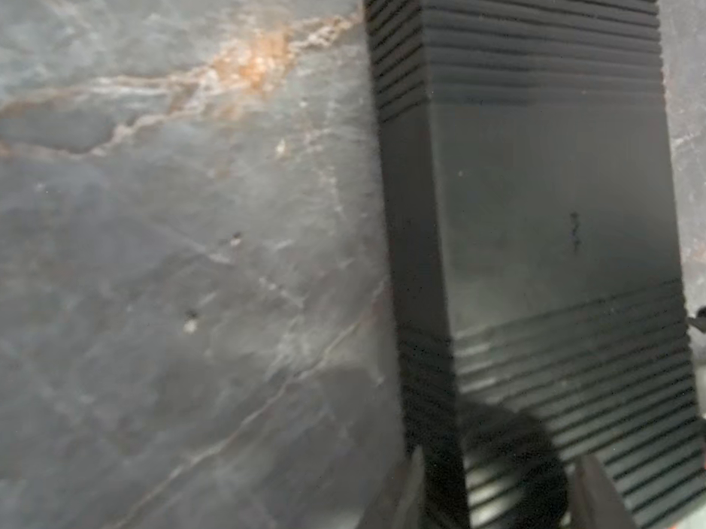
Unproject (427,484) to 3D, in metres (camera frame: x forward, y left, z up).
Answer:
(0.100, -0.015, -0.038)

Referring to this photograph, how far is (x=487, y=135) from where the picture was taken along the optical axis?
9.0cm

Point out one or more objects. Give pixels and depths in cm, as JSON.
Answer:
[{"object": "switch", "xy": [537, 165], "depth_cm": 9.3}]

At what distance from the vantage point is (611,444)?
101 mm

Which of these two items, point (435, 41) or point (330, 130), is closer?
point (435, 41)

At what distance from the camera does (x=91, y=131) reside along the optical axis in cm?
9.7

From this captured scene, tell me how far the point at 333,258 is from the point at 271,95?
3.3 cm

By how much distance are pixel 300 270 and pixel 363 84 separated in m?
0.039

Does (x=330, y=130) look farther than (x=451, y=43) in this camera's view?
Yes

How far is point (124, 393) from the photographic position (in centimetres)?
10.0

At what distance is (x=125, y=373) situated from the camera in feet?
0.329

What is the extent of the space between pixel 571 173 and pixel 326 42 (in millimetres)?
57

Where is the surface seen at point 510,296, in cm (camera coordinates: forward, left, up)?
(9.2, -3.0, -0.6)

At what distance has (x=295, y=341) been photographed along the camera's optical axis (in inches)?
4.25

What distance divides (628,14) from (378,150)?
65mm

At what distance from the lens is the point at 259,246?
0.105m

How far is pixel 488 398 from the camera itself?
0.300 feet
